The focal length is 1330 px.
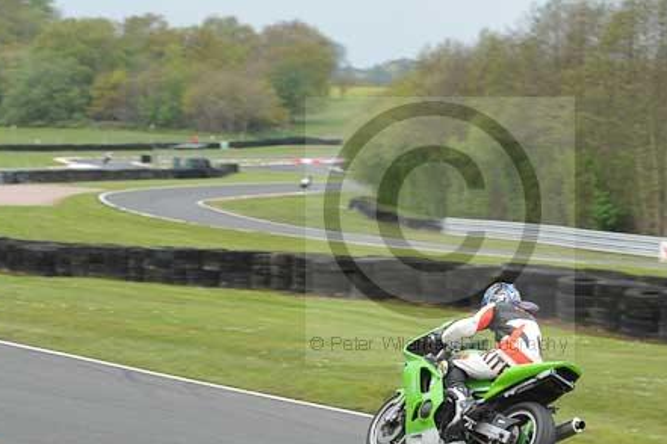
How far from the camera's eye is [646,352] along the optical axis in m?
17.4

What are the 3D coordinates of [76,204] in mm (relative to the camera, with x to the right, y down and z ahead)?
(-9819, -663, 52081)

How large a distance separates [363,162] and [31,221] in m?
13.3

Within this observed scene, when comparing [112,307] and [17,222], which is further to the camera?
[17,222]

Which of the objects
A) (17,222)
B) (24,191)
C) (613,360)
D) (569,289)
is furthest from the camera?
(24,191)

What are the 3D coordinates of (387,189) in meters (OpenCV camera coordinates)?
(1.93, -1.15, 47.26)

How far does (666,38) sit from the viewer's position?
42998mm

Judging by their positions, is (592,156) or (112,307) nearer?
(112,307)

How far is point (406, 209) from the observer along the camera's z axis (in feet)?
151

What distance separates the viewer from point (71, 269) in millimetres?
26150

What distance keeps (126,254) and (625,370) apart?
1267cm

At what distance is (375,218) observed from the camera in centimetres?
4710

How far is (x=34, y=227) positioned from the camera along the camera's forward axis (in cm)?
4116

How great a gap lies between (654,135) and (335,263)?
74.0 feet

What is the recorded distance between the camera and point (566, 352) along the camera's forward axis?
685 inches

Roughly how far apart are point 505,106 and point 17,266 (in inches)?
891

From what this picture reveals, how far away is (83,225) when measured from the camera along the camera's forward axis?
4295 centimetres

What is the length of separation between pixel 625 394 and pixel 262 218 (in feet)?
124

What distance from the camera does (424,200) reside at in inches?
1822

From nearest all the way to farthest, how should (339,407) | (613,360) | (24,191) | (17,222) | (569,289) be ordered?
(339,407), (613,360), (569,289), (17,222), (24,191)

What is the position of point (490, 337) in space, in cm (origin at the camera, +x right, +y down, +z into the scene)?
(128, 95, 1083)

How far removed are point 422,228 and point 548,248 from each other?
4712 millimetres

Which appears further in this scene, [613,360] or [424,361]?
[613,360]
